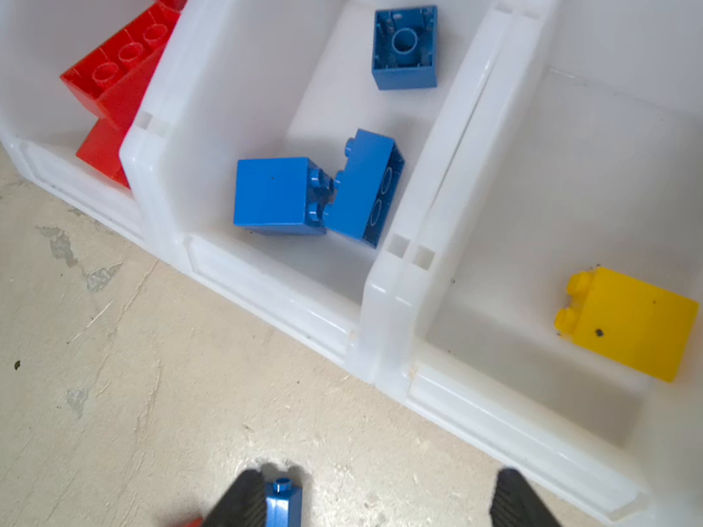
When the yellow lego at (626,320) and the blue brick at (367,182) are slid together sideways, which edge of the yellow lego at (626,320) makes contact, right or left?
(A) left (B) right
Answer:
A
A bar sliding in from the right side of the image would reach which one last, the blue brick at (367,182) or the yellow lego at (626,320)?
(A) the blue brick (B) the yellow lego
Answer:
A
